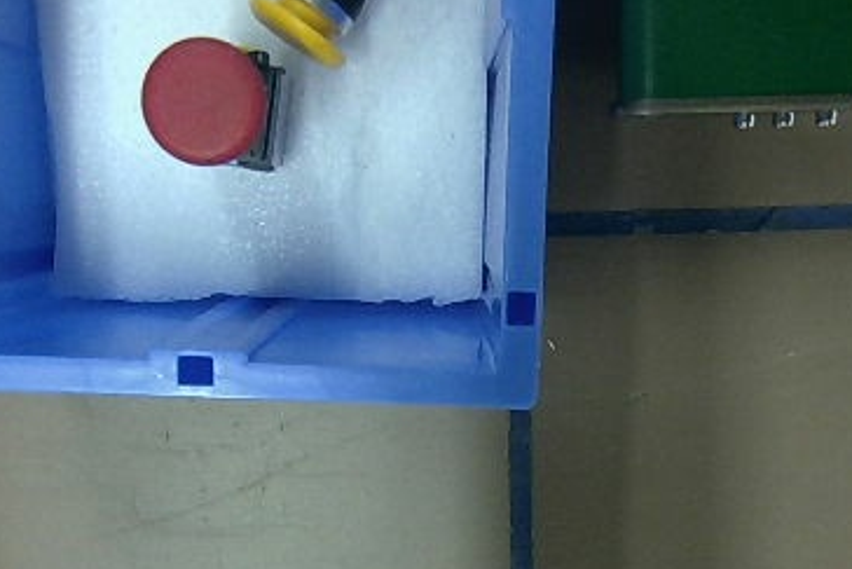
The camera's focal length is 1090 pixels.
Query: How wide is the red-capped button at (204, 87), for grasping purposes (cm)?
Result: 3.7 cm
